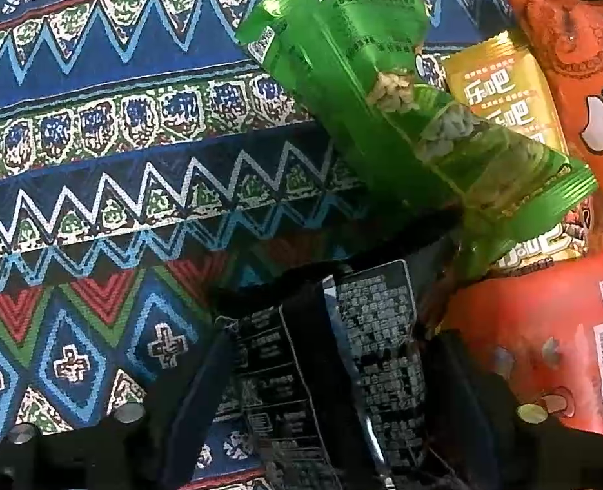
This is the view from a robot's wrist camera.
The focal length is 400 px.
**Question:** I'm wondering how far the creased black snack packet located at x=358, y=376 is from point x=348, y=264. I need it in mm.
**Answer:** 30

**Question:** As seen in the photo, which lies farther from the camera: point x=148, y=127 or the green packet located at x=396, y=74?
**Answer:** point x=148, y=127

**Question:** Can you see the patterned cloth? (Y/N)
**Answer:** Y.

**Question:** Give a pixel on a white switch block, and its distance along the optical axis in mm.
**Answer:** No white switch block visible.

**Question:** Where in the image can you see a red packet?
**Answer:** x=557, y=345

